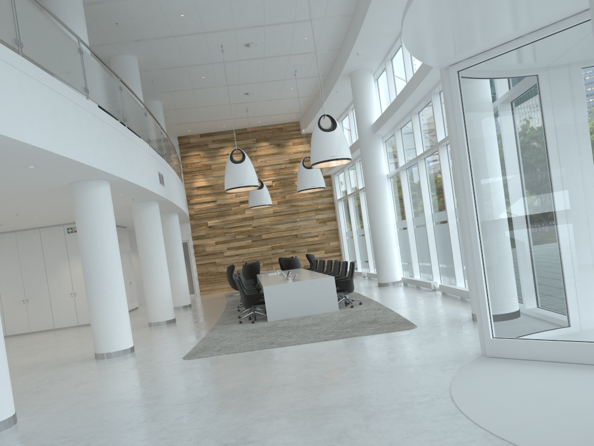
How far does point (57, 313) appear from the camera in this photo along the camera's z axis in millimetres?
15265

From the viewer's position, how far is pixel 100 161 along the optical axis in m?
8.34

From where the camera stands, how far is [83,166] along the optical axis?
25.9ft

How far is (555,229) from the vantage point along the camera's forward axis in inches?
194

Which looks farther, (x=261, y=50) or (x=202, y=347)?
(x=261, y=50)

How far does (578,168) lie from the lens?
15.6ft

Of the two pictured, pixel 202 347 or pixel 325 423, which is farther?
pixel 202 347

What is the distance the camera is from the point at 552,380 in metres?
4.42

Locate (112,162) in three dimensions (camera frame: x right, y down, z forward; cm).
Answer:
(-314, -102, 891)

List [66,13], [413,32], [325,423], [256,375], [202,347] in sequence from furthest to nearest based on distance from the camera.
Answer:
[66,13], [202,347], [256,375], [413,32], [325,423]

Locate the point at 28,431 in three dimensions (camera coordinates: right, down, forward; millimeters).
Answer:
(-2685, 2083, 5049)

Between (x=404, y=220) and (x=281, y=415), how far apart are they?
1092cm

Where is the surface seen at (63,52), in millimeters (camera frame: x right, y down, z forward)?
(-3394, -2470, 7731)

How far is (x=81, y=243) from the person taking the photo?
8.97 m

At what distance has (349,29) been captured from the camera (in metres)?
13.3

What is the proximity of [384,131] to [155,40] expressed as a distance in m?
6.36

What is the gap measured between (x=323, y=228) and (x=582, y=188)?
1745 centimetres

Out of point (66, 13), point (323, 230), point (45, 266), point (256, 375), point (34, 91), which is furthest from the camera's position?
point (323, 230)

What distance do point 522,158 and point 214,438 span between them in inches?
152

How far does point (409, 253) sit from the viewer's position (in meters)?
14.7

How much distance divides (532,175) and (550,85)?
83 centimetres

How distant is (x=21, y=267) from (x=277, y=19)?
33.5 ft
